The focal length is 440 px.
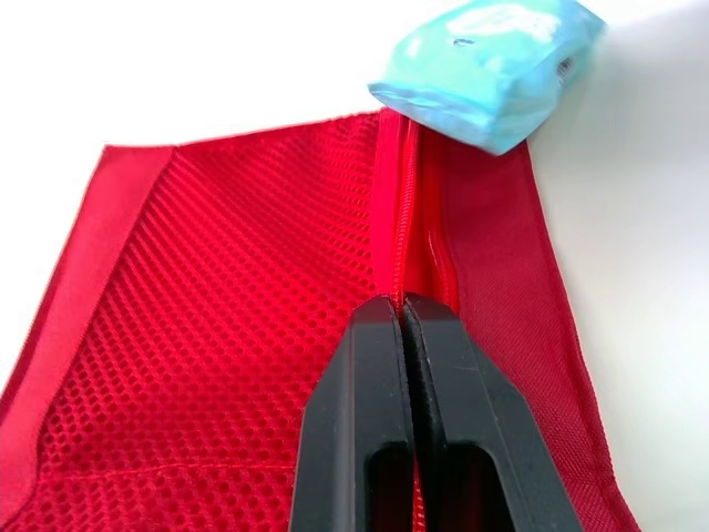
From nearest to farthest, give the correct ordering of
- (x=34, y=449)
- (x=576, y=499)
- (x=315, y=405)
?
1. (x=315, y=405)
2. (x=576, y=499)
3. (x=34, y=449)

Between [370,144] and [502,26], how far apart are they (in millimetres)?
54

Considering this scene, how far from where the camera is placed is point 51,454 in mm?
123

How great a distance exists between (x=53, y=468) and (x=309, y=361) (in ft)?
0.255

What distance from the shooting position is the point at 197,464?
0.110 metres

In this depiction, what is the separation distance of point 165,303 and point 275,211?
0.048 meters

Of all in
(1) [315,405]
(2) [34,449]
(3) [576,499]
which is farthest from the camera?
(2) [34,449]

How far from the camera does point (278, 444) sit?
0.352ft

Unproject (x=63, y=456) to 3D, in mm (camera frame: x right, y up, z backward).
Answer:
(-82, -53, -121)

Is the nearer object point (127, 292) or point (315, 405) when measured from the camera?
point (315, 405)

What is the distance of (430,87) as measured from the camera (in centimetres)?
12.0

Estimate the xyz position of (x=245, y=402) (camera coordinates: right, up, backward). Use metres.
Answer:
(-0.029, -0.036, -0.115)

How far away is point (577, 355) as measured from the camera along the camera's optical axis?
0.337 ft

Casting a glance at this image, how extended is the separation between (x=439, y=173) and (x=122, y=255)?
118mm

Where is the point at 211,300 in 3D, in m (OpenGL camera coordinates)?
(-0.046, -0.010, -0.139)

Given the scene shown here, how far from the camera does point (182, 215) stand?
0.165 m

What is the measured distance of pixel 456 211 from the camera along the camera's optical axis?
130mm

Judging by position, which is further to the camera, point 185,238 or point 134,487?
point 185,238

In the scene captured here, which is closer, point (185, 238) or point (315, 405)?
point (315, 405)

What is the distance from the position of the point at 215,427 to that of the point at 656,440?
0.340ft

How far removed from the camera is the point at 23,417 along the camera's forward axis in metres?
0.135

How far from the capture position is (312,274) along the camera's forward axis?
0.436 feet

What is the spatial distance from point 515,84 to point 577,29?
34 mm
